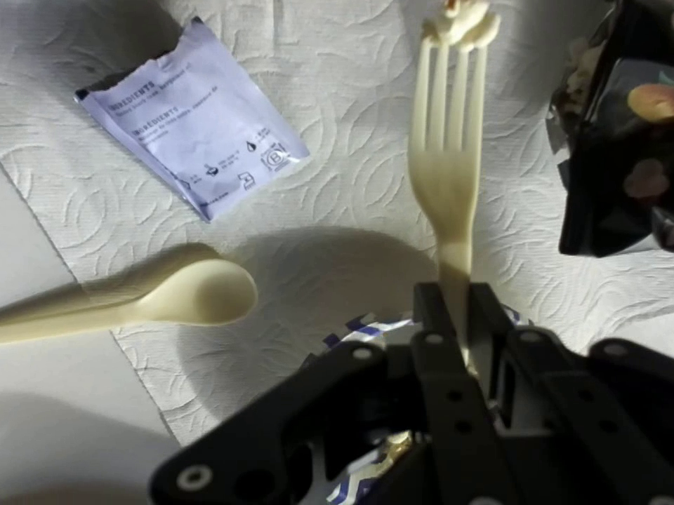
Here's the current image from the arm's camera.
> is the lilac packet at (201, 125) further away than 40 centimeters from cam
nope
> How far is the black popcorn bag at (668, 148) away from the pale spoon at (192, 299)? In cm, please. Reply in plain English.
The vector from the black popcorn bag at (668, 148) to the pale spoon at (192, 299) has a length of 21.9 centimeters.
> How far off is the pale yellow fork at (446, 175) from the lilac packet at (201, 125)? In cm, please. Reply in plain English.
The pale yellow fork at (446, 175) lies at a distance from the lilac packet at (201, 125) of about 10.2 centimeters.
